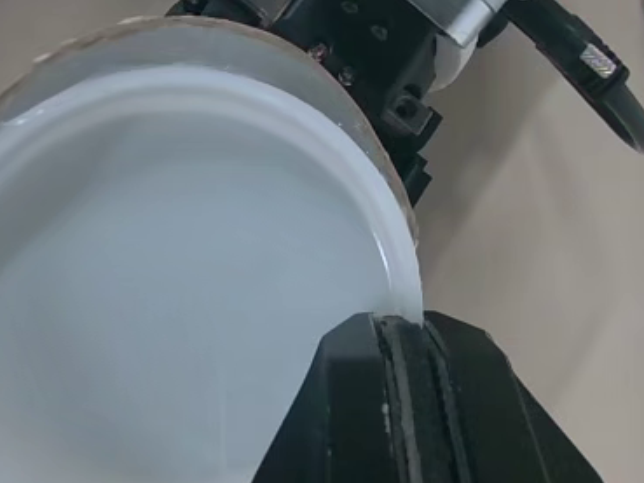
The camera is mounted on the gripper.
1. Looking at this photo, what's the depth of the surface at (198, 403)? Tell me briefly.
Approximately 10.7 centimeters.
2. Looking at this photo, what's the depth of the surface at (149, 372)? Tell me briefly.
Approximately 10.7 centimeters.
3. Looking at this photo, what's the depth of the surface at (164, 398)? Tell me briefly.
Approximately 10.7 centimeters.
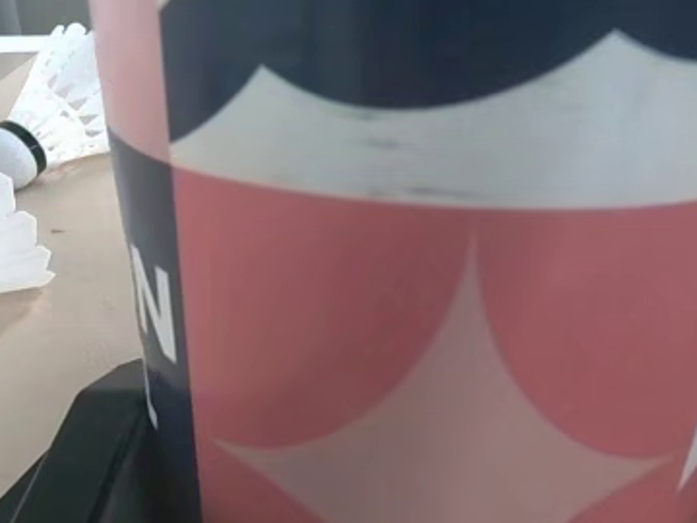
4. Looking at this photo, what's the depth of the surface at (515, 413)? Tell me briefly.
Approximately 5.2 centimeters.
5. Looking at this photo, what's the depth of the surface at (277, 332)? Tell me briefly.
Approximately 5.4 centimeters.
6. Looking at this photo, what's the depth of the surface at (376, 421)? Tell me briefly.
Approximately 5.3 centimeters.
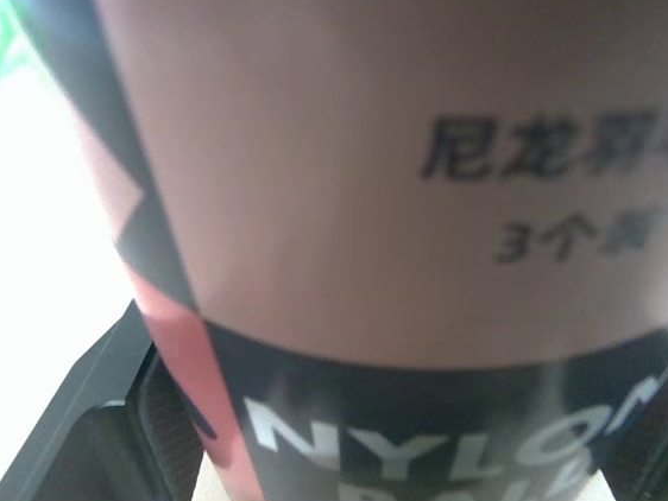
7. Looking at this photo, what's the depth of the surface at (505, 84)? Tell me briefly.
Approximately 2.9 centimeters.
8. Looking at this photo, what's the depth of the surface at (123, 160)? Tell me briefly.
Approximately 4.2 centimeters.
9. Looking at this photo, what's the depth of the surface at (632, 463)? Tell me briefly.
Approximately 6.3 centimeters.
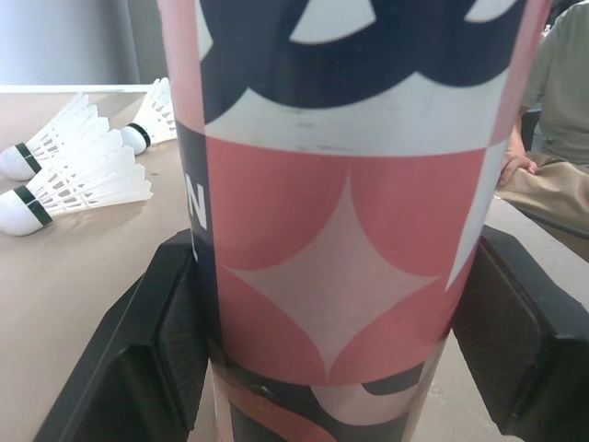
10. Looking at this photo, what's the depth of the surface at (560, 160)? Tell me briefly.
Approximately 85.6 centimeters.
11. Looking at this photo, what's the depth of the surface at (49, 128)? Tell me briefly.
Approximately 26.5 centimeters.
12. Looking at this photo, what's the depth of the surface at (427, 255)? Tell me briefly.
Approximately 5.6 centimeters.
